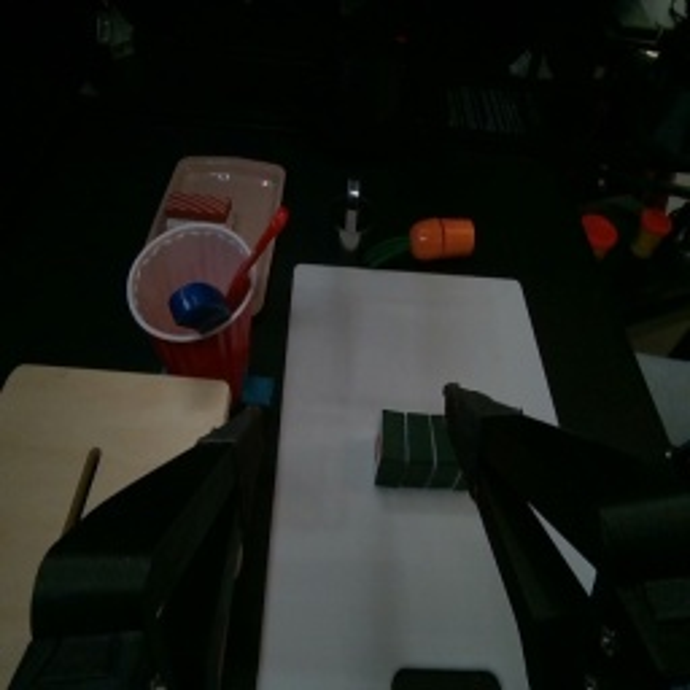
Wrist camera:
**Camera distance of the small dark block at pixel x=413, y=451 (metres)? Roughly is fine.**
0.34 metres

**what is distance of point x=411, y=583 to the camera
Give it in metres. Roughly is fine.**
0.33 metres

